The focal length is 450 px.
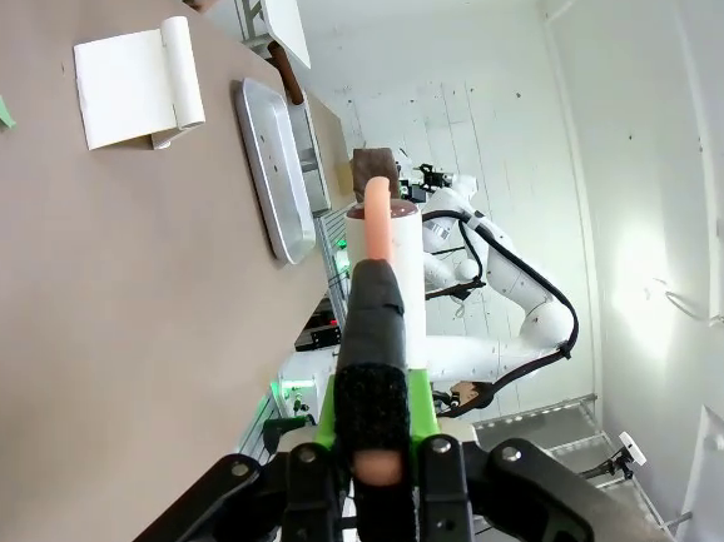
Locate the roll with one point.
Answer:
[395,253]

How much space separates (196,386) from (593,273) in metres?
4.10

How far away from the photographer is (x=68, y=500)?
0.772 ft

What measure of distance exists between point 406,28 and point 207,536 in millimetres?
4323

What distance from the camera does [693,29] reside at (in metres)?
1.55

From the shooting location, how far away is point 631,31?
2116 millimetres

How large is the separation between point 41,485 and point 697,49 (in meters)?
2.60

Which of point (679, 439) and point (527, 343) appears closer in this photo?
point (527, 343)

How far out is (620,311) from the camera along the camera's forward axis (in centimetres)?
330.4

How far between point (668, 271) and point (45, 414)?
308.8cm

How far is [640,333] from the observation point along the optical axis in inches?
116.99

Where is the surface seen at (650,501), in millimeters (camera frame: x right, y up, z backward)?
(2386, -1909, -2871)

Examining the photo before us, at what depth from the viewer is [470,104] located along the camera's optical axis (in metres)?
3.80

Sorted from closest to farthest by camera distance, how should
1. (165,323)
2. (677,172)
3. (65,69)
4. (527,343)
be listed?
(65,69) → (165,323) → (527,343) → (677,172)

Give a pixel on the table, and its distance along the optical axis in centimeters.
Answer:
[84,312], 30.9 centimeters

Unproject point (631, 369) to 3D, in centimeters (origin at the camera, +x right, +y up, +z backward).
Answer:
(221.3, -80.5, -320.0)

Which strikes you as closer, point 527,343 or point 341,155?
point 527,343

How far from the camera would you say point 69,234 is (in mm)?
305

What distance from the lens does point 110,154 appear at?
0.38 m
